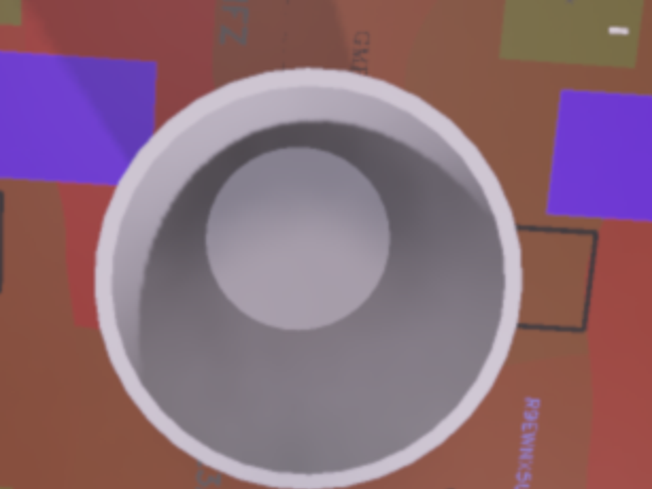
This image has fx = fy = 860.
From the camera, how far is pixel (277, 339)? Tell me briefly.
Answer:
0.226m, roughly.
Work out whether pixel (436, 132) or pixel (362, 237) is the more distant one. Tell me briefly.
Answer:
Pixel (362, 237), by depth.
Estimate the distance between the camera and the cup @ (309, 279). Answer in a sentence.
Answer:
Its depth is about 0.233m.
Is pixel (134, 245) less than 0.095m out from the lens?
Answer:
no
distance camera pixel (60, 209)
Tell me briefly.
Answer:
Roughly 0.230m.
